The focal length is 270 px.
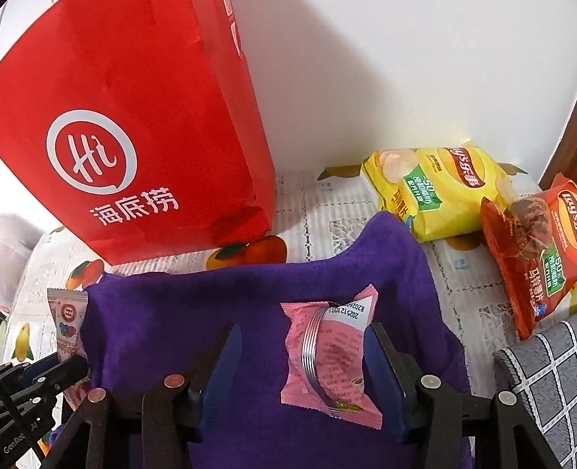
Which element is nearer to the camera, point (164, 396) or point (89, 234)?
point (164, 396)

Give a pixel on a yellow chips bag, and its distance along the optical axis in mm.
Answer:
[434,191], 217 mm

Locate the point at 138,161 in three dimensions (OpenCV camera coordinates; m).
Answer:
(-0.108, -0.054, 0.171)

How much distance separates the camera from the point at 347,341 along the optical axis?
0.15 m

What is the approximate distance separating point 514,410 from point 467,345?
15.2cm

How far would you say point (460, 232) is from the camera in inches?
9.01

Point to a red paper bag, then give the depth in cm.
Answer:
(128,133), 15.0 cm

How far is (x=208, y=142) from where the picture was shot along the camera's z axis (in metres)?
0.17

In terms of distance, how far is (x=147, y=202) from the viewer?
0.21 m

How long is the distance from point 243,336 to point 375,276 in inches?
4.55

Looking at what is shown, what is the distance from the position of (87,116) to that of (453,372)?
0.933ft

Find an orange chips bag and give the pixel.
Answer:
(549,249)

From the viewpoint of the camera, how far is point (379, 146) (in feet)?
1.02

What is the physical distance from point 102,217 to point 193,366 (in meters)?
0.21

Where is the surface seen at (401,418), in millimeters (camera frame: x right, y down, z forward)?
(33, 53, 61)

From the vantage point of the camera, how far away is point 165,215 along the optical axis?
0.22m

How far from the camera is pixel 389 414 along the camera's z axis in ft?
0.23

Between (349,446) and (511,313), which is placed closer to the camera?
(349,446)

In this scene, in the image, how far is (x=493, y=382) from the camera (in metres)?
0.15

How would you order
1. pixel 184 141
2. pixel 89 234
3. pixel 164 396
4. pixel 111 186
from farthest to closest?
1. pixel 89 234
2. pixel 111 186
3. pixel 184 141
4. pixel 164 396
